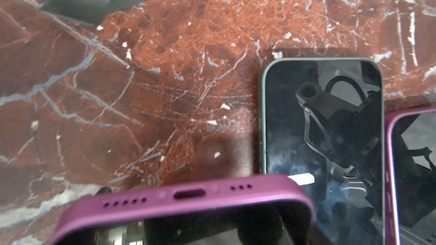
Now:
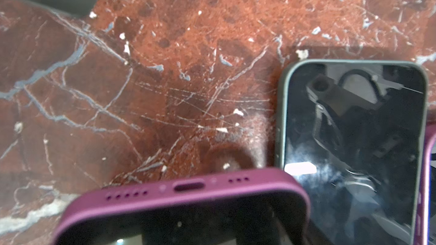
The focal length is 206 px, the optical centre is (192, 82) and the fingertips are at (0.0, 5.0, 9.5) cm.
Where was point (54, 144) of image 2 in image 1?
[65, 139]
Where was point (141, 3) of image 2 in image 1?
[140, 17]
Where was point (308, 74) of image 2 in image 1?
[282, 71]
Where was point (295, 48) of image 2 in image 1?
[270, 51]
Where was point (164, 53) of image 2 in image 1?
[160, 57]
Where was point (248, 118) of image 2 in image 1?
[234, 112]
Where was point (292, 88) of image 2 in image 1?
[268, 83]
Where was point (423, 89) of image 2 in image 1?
[380, 82]
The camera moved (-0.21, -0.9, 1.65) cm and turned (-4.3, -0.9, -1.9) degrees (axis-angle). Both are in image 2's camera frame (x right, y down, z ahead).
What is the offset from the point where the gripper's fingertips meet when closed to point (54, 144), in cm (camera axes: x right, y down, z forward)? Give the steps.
In image 1: (65, 139)
Lens distortion: small
Corrected for the turn = (65, 139) rotated by (4.3, 0.9, 1.9) degrees = (70, 118)
Disparity in y = 118 - 144 = -26 px
Pixels from centre = 118 - 82 = 36 px
Depth = (focal length · move down - pixels from centre · move ahead) / disparity = (206 · (-0.9) - 36 · 1.65) / (-26) = (-185.4 - 59.4) / (-26) = -244.8 / (-26) = 9.4 cm
Right of the camera = (x - centre x) · depth / focal length = (54 - 192) · 9.4 / 206 = -6.3 cm
Down from the camera = (y - centre y) · depth / focal length = (144 - 82) · 9.4 / 206 = 2.8 cm
From the fingertips = (right, down, depth) - fingertips = (-6.3, 2.8, 9.4) - (0.0, 5.0, 9.5) = (-6.3, -2.2, -0.1) cm
Would the fingertips close on that exact spot? no
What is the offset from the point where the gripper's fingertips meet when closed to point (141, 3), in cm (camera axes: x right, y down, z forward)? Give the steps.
In image 1: (140, 17)
Lens distortion: small
Corrected for the turn = (140, 17) rotated by (4.3, 0.9, 1.9) degrees = (145, -2)
Disparity in y = -2 - 3 = -5 px, too small to triangulate
Estimated depth ≈ 9.4 cm
Right of the camera ≈ -2.3 cm
Down from the camera ≈ -3.4 cm
From the fingertips = (right, down, depth) - fingertips = (-2.3, -3.4, 9.4) - (0.0, 5.0, 9.5) = (-2.3, -8.4, -0.1) cm
Would the fingertips close on that exact spot? no
